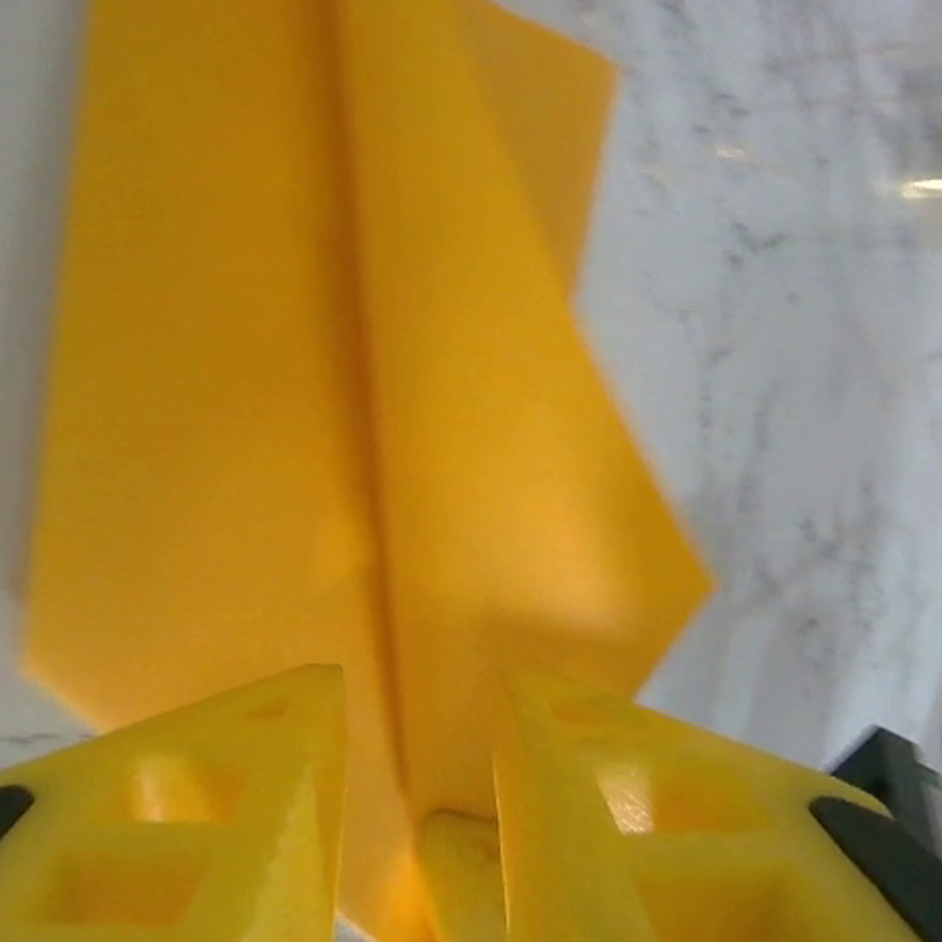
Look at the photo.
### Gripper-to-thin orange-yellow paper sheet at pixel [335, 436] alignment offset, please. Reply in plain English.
Shift it 0.5in left and 0.5in up.

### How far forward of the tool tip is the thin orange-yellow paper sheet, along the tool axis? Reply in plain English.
The thin orange-yellow paper sheet is 1.8in ahead.

